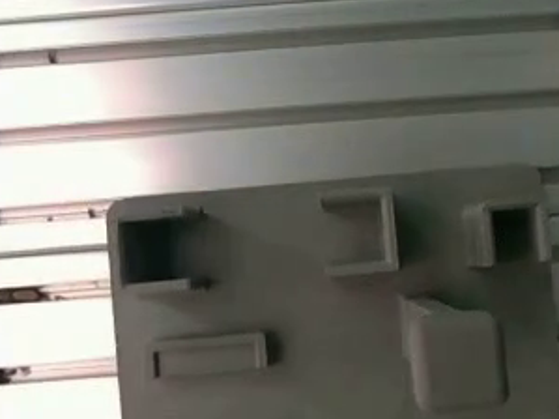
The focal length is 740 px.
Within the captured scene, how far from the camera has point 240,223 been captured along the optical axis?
37.2 centimetres

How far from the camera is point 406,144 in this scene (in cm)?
37.2

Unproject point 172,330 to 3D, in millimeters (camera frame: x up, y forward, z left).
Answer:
(-59, 371, 51)

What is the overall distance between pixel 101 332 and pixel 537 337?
0.217 metres

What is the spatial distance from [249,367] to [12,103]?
180 millimetres

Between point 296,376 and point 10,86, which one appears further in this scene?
point 10,86

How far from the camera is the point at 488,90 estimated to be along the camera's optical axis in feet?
1.212

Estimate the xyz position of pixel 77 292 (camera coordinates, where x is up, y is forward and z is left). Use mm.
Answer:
(-42, 388, 101)

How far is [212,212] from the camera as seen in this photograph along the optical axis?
37.4 cm

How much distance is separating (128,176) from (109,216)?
0.043m

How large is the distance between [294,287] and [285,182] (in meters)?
0.053

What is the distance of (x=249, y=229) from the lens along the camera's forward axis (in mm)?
371

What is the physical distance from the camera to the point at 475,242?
334mm

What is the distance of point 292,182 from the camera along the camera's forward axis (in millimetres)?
376

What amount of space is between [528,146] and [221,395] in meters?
0.197

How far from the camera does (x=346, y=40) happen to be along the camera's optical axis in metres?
0.379

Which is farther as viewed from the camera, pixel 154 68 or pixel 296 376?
pixel 154 68

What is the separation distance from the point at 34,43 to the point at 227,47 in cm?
9.8

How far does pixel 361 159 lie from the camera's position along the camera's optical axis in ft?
1.226

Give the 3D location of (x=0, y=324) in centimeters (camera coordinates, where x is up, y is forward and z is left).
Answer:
(-5.8, 38.7, 13.8)
